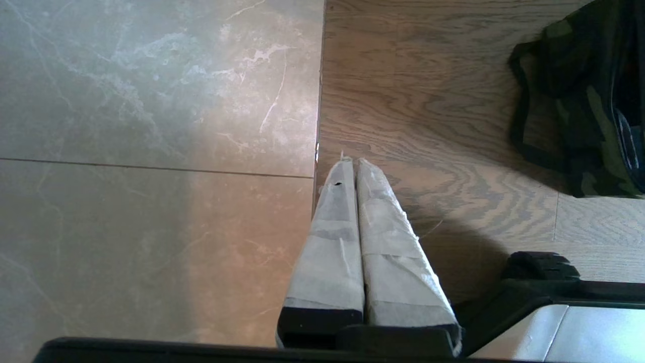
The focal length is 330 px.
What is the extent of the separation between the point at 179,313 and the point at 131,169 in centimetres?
28.8

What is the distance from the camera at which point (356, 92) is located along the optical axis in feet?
1.906

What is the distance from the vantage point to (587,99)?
0.464m

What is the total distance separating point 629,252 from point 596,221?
83mm

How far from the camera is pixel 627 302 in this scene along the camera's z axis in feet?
1.095

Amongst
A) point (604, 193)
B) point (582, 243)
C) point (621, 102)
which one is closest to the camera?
point (621, 102)

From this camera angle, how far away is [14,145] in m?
0.607

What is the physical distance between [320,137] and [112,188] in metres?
0.406

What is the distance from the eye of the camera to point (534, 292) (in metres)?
0.355

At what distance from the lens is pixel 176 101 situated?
58.8 centimetres

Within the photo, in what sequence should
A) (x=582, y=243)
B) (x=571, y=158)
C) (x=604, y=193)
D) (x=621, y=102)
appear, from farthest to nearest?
(x=582, y=243) > (x=571, y=158) > (x=604, y=193) > (x=621, y=102)

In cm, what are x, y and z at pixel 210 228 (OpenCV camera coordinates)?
(-21.5, 7.8, 59.7)

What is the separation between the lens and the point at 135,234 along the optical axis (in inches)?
23.79

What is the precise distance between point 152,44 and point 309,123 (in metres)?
0.324

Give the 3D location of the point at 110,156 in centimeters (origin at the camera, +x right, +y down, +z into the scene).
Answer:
(-40.5, -5.6, 59.7)

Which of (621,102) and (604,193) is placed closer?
(621,102)

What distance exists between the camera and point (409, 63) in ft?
1.887

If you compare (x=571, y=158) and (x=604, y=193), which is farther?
(x=571, y=158)

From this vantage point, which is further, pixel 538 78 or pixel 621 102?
pixel 538 78

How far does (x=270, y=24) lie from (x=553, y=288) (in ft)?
1.916

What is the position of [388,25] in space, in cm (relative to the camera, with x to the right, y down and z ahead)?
(11.1, -28.7, 57.3)

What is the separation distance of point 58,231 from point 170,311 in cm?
27.0

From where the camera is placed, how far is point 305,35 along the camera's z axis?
22.74 inches
